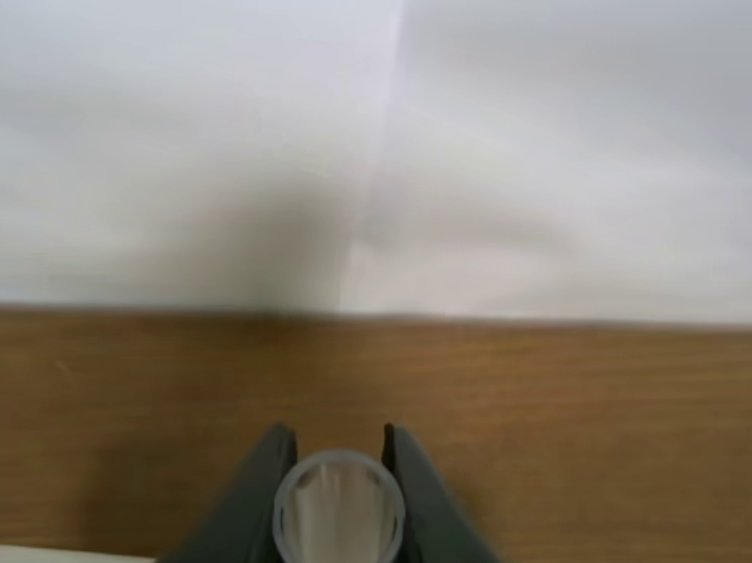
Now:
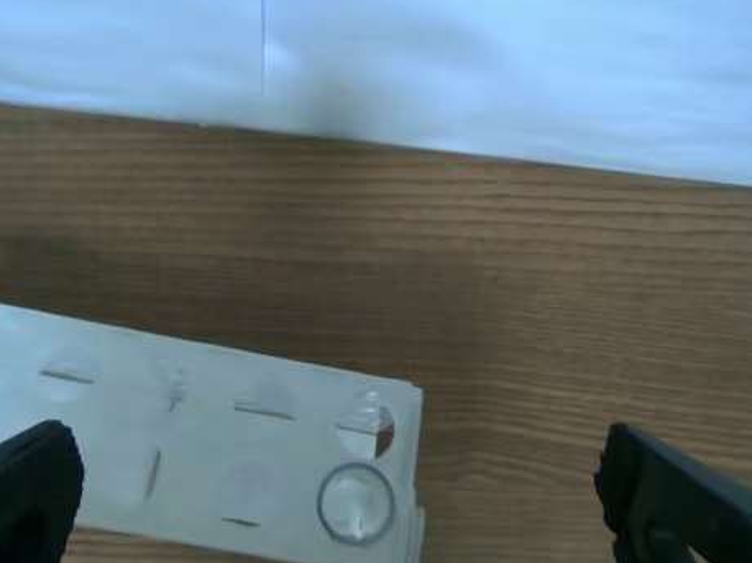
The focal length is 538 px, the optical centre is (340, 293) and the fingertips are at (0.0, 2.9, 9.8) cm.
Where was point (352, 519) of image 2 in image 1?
out of view
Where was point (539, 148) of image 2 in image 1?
[604, 311]
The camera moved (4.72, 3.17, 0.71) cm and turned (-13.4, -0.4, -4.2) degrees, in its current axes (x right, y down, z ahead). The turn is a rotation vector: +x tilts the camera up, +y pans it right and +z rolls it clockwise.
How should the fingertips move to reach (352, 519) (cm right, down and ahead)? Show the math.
Same point in image 1: out of view, so can't triangulate
Estimated depth ≈ 15.1 cm
Right of the camera = (x - centre x) * depth / focal length = (352 - 340) * 15.1 / 538 = 0.3 cm
Down from the camera = (y - centre y) * depth / focal length = (519 - 293) * 15.1 / 538 = 6.3 cm
Offset = (right, down, depth) - fingertips = (0.3, 6.3, 15.1) - (0.0, 2.9, 9.8) = (0.3, 3.4, 5.3) cm
Would the fingertips close on that exact spot? no
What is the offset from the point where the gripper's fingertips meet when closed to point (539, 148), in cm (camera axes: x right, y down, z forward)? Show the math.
Same point in image 1: (604, 311)
Lens distortion: small
Corrected for the turn = (604, 311) rotated by (13.4, 0.4, 4.2) degrees = (615, 204)
Parallax in x = 615 - 539 = 76 px
Pixels from centre = 615 - 340 = 275 px
Depth = (focal length * move right - pixels from centre * move ahead) / parallax = (538 * 4.72 - 275 * 0.71) / 76 = (2539.36 - 195.25) / 76 = 2344.11 / 76 = 30.8 cm
Right of the camera = (x - centre x) * depth / focal length = (539 - 340) * 30.8 / 538 = 11.4 cm
Down from the camera = (y - centre y) * depth / focal length = (148 - 293) * 30.8 / 538 = -8.3 cm
Offset = (right, down, depth) - fingertips = (11.4, -8.3, 30.8) - (0.0, 2.9, 9.8) = (11.4, -11.2, 21.0) cm
Would the fingertips close on that exact spot? no
